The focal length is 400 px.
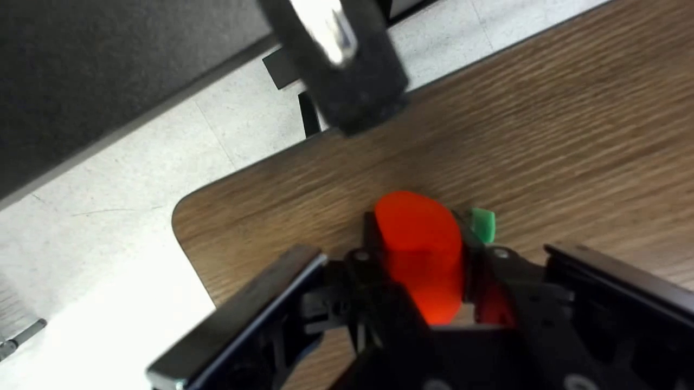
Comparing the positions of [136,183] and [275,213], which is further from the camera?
[136,183]

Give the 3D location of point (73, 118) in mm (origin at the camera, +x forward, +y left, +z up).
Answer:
(130, 89, 26)

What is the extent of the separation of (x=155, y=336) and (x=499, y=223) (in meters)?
1.083

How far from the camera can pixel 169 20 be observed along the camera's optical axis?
0.120 m

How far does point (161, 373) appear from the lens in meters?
0.081

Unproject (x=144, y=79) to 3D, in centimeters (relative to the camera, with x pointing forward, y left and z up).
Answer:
(12.6, 6.4, 3.7)

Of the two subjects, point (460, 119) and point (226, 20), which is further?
point (460, 119)

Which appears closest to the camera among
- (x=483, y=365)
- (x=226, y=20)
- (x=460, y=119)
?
(x=483, y=365)

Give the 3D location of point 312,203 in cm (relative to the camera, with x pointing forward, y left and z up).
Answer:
(19.9, 1.7, -0.4)

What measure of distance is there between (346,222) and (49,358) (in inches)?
49.87

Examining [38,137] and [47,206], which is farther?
[47,206]

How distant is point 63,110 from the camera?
13.0 centimetres

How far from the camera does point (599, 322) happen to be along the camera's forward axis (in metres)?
0.114

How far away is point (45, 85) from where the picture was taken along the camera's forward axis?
12.8cm

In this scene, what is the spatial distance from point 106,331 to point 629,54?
4.026 feet

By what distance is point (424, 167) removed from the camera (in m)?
0.191

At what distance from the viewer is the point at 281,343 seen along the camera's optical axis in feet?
0.364

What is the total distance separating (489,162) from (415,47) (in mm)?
700

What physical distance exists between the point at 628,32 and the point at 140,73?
192 mm

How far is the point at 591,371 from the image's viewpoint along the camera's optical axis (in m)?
0.074

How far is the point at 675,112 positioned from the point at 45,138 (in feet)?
0.820

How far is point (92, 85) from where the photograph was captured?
5.01 inches

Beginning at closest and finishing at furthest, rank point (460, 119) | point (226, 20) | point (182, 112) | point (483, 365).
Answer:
point (483, 365), point (226, 20), point (460, 119), point (182, 112)
